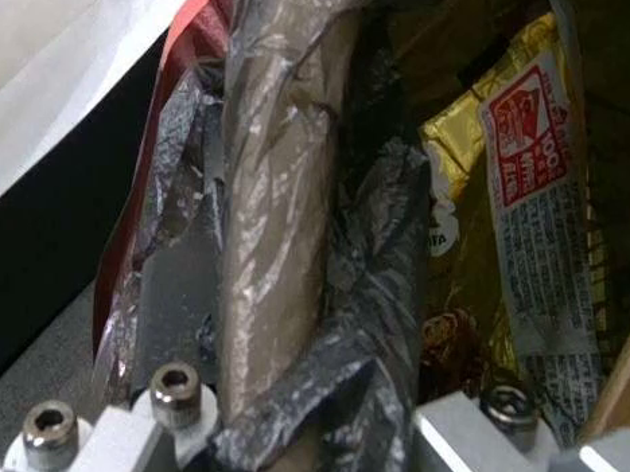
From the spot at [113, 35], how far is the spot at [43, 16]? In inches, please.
1.6 inches
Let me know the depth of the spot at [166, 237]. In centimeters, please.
13.2 centimeters
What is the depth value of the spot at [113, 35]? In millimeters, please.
310 millimeters
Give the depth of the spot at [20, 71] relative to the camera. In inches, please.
11.0 inches
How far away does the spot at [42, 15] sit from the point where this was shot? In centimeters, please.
27.7 centimeters
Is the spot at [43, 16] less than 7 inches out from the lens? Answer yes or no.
No
